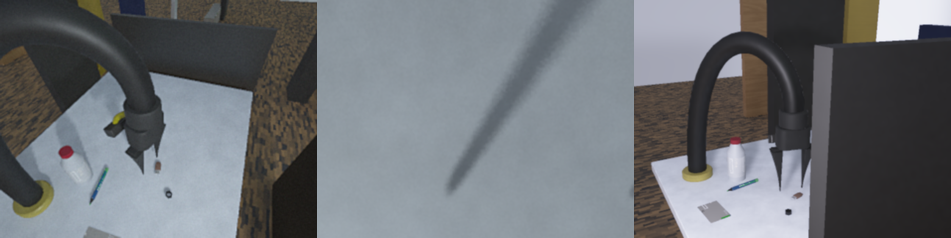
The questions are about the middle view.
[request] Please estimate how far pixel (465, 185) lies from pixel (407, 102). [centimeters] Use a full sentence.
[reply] A straight line from pixel (465, 185) to pixel (407, 102) would be 3.4 centimeters long.
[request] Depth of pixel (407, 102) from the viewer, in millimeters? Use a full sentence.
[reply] The depth of pixel (407, 102) is 123 millimeters.
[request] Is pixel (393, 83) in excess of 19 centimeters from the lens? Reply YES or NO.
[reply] NO
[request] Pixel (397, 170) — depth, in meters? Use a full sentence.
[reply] Pixel (397, 170) has a depth from the camera of 0.128 meters.
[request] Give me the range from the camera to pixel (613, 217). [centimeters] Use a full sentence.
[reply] From where the picture was taken, pixel (613, 217) is about 13.3 centimeters away.
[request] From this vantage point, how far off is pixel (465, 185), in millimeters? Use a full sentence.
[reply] Pixel (465, 185) is at a depth of 130 millimeters.
